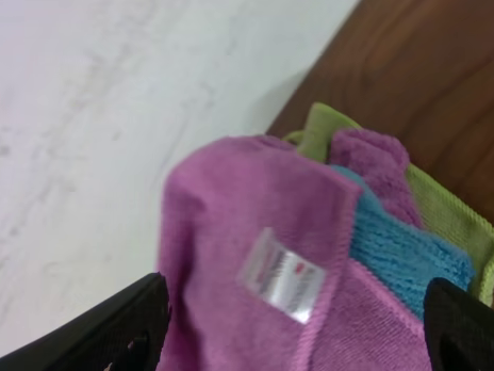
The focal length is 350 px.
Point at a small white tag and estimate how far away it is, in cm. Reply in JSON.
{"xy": [281, 276], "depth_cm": 13.7}
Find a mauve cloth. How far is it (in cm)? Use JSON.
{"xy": [246, 188], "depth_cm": 16.0}
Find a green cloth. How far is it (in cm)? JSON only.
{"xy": [451, 220], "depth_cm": 17.8}
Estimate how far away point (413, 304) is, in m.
0.134
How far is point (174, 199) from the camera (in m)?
0.193
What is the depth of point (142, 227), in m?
0.354
